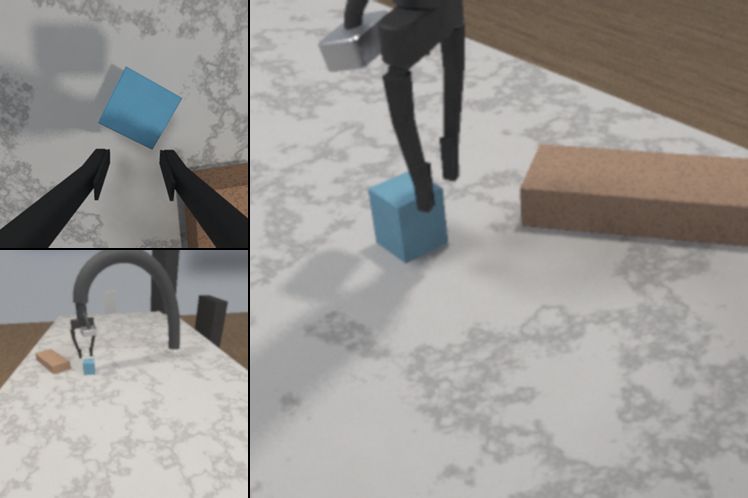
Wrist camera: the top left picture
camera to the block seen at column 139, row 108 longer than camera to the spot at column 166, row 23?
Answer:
no
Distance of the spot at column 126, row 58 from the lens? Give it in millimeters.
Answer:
Somewhere near 154 millimeters.
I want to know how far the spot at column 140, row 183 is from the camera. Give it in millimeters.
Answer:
It's roughly 183 millimeters from the lens.
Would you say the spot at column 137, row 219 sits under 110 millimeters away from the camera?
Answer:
no
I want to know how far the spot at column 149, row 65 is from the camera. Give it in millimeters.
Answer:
Roughly 154 millimeters from the viewpoint.
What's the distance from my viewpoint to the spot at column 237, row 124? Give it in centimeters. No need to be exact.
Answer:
I'd estimate 16 centimeters.
